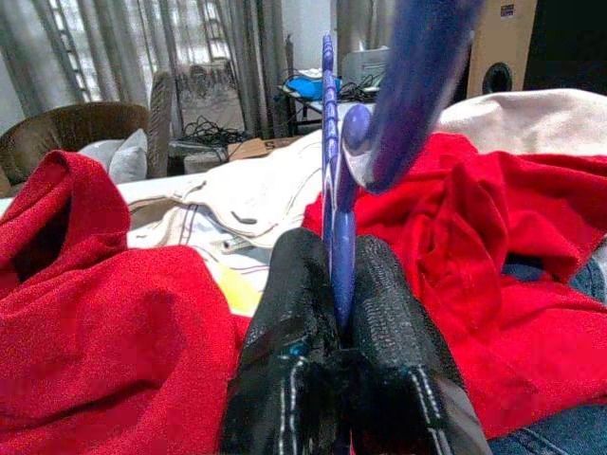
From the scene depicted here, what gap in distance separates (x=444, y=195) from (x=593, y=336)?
0.337ft

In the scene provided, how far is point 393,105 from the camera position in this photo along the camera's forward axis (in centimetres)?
4.7

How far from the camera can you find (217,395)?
0.15 m

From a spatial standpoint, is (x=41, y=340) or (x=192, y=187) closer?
(x=41, y=340)

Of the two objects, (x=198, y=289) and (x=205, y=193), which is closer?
(x=198, y=289)

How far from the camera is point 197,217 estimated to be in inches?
14.49

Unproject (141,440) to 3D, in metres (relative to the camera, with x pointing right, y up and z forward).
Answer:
(-0.056, -0.076, 0.133)

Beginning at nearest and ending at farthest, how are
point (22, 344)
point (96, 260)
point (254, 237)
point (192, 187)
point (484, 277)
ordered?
point (22, 344)
point (484, 277)
point (96, 260)
point (254, 237)
point (192, 187)

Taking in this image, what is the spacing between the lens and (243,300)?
0.807 ft

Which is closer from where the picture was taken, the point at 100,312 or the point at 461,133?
the point at 100,312

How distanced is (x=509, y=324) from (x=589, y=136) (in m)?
0.24

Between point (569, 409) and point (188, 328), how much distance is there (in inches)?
6.54

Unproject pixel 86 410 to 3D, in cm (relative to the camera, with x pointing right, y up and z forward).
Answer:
(-8.8, -7.7, 15.6)

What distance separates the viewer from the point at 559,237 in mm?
210

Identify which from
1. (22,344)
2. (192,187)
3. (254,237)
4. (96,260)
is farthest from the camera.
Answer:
(192,187)

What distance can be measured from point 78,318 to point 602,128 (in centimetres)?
41.0

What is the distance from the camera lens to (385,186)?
55mm

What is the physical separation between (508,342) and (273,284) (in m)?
0.15

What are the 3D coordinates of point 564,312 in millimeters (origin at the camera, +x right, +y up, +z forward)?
(128, -44, 185)

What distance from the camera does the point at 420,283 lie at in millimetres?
208

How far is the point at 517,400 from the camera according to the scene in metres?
0.15

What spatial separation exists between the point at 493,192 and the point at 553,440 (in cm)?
11.6

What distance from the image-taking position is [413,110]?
1.81 inches
